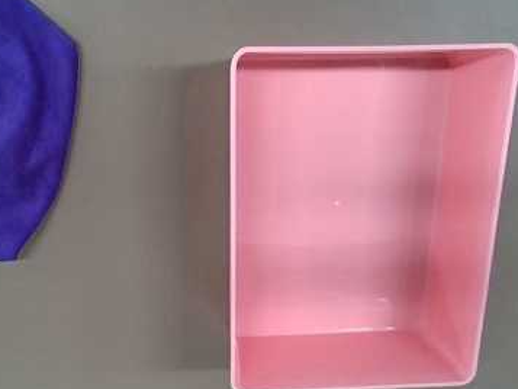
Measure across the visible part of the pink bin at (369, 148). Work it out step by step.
Real size ≈ 25.0 cm
Edge pixels: (231, 219), (496, 219)
Apparent size = 496 − 231 = 265 px
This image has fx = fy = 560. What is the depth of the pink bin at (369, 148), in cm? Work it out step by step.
Distance from the camera = focal length × real size / apparent size = 560 × 25.0 / 265 = 52.8 cm
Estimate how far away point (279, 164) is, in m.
0.58
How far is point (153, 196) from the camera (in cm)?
58.3
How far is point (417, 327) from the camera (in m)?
0.63
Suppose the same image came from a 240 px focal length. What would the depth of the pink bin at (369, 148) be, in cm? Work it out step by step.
Distance from the camera = focal length × real size / apparent size = 240 × 25.0 / 265 = 22.6 cm
